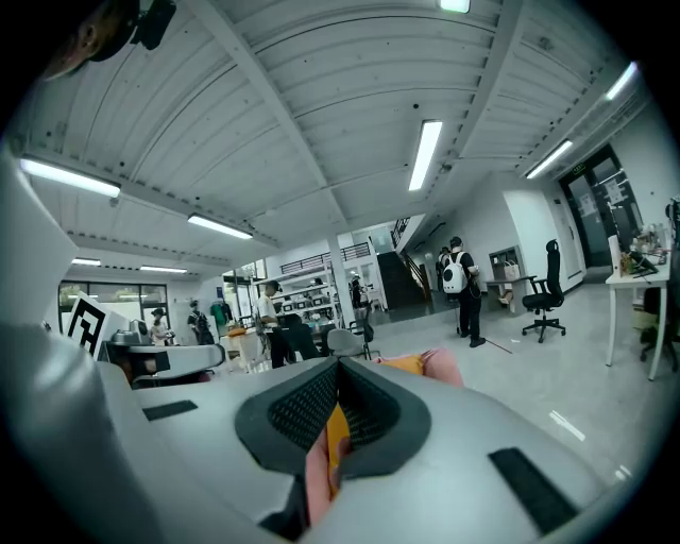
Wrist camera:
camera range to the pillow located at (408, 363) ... 0.53 m
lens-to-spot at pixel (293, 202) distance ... 2.52 m
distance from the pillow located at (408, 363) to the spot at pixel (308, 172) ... 2.33 m
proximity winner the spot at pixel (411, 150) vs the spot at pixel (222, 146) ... The spot at pixel (222, 146)
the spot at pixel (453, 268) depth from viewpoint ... 2.02 m
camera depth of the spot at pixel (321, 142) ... 1.50 m
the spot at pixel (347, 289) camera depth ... 3.54 m
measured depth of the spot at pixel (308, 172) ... 1.93 m
